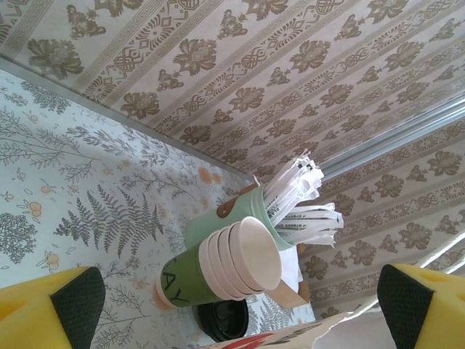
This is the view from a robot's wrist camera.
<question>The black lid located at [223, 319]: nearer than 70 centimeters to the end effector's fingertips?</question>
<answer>yep</answer>
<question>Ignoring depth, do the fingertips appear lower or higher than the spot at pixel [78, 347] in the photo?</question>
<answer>higher</answer>
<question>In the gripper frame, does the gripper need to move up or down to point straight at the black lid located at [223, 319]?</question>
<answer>down</answer>
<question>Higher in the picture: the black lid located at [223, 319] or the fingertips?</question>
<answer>the fingertips</answer>
